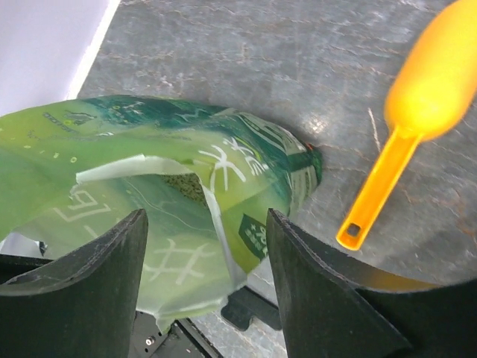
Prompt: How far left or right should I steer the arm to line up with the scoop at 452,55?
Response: Right 191mm

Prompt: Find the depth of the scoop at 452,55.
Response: 247mm

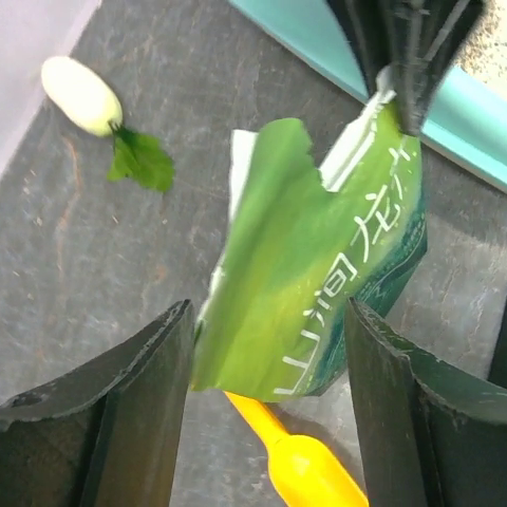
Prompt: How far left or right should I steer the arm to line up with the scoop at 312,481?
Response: Right 35mm

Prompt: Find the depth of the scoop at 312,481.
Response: 404mm

